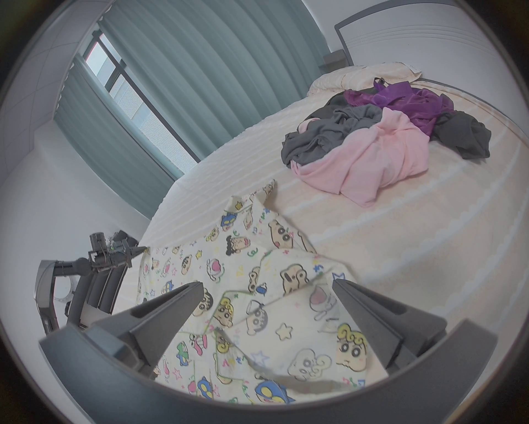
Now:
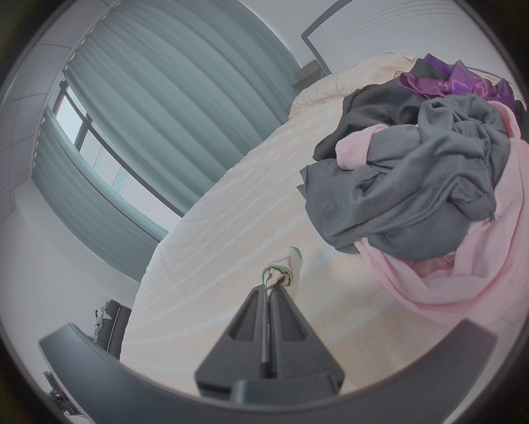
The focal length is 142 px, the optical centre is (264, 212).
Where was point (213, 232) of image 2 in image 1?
[230, 166]
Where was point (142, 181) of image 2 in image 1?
[167, 125]
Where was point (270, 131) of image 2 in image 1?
[288, 102]
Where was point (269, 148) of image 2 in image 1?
[281, 117]
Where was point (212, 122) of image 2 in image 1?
[240, 84]
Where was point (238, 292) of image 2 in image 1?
[241, 186]
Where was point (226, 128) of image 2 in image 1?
[251, 91]
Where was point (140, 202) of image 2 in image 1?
[162, 144]
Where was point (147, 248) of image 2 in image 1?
[161, 186]
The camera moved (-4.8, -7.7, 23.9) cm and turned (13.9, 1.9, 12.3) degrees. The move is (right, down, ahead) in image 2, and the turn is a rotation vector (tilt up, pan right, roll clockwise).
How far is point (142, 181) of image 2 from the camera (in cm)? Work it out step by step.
Match in image 1: (167, 125)
Lens distortion: too large to triangulate
Depth by eye ≈ 116.4 cm
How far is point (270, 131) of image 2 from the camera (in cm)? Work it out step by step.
Match in image 1: (288, 102)
Lens distortion: too large to triangulate
Depth by eye ≈ 117.1 cm
